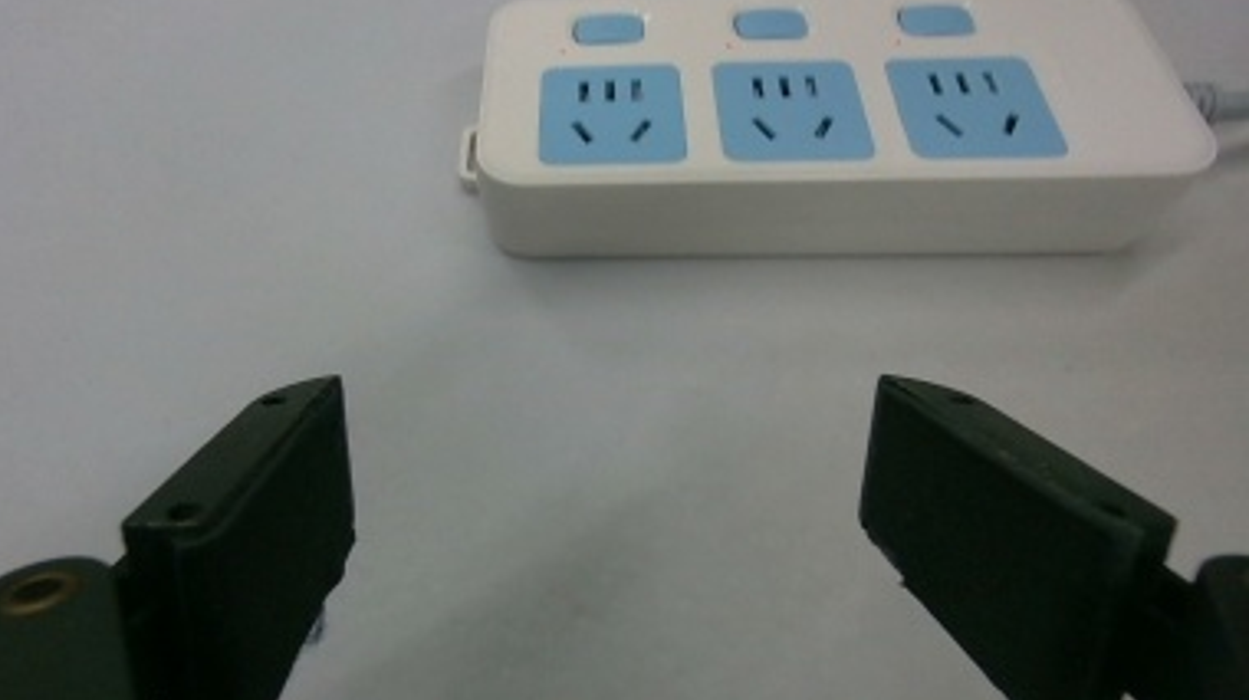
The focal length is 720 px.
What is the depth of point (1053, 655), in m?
0.069
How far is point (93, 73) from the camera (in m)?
0.236
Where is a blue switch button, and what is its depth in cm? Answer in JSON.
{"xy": [928, 18], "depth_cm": 18.4}
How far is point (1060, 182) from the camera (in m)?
0.158
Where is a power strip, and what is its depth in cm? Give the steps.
Position in the image: (859, 119)
Edges: (481, 123), (1197, 116)
Apparent span = √((1197 − 481)² + (123 − 116)²) = 716 px
Actual span ≈ 16.9 cm
Distance = focal length × actual span ÷ apparent span = 720 × 16.9 ÷ 716 = 17.0 cm
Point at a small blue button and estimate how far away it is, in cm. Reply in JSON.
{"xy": [616, 27], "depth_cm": 18.8}
